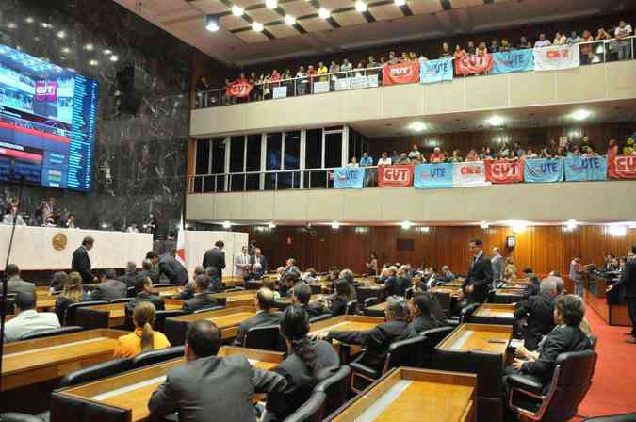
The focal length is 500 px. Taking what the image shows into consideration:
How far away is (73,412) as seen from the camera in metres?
2.50

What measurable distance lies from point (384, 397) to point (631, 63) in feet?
46.1

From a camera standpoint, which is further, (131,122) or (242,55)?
(242,55)

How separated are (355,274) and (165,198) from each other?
290 inches

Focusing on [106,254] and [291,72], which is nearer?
[106,254]

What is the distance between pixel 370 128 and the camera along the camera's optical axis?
17.8 metres

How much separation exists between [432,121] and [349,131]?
2829 mm

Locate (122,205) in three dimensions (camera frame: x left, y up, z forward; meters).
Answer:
(6.19, 0.16, 16.00)

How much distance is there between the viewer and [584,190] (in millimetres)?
13234

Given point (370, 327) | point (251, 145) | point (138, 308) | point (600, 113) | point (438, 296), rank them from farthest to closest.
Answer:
point (251, 145) → point (600, 113) → point (438, 296) → point (370, 327) → point (138, 308)

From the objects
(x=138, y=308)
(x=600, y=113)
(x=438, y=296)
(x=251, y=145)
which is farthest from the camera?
(x=251, y=145)

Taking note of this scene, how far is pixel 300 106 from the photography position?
57.1 ft

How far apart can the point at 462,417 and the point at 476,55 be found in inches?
558

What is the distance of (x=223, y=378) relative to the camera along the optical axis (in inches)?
94.2

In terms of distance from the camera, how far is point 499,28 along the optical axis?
17.5 meters

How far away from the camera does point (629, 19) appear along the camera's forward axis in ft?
52.6

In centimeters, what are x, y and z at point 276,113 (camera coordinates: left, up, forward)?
(146, 343, 1775)

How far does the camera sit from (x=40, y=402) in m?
3.95

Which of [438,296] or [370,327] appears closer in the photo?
[370,327]

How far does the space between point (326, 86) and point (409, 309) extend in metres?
13.0

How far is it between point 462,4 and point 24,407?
15.6 meters

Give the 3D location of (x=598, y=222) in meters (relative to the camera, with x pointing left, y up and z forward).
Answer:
(-7.77, -0.33, 13.96)

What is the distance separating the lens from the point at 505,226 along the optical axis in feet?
56.7
